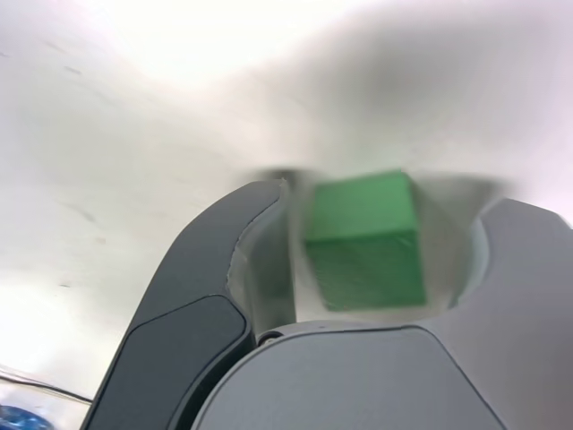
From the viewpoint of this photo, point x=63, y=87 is 14.7 centimeters away.
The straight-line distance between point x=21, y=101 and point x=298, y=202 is 13.2 centimeters.
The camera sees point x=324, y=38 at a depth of 11.9 centimeters.
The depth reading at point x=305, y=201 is 15.9 centimeters.
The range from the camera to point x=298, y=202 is 16.1 centimeters.
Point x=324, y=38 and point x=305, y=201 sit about 6.8 centimeters from each other.
